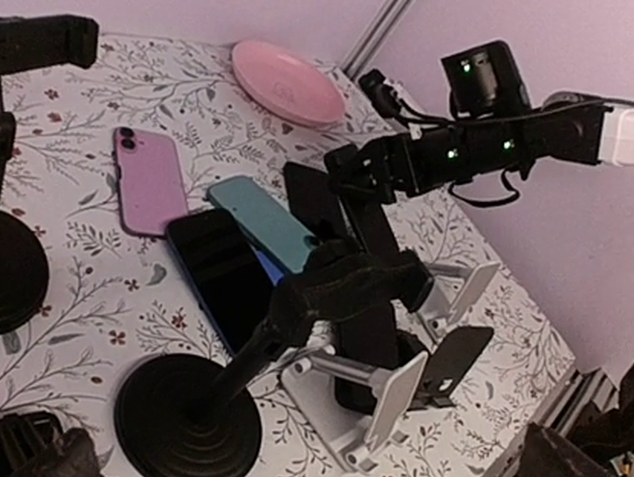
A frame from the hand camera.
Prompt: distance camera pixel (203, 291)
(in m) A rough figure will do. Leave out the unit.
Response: 0.44

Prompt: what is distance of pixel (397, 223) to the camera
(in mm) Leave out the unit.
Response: 709

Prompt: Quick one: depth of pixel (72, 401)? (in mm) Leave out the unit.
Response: 326

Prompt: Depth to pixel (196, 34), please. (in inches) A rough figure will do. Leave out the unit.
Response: 29

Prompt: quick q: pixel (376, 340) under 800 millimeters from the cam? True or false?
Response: true

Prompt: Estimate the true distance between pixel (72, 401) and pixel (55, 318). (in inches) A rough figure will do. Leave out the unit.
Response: 3

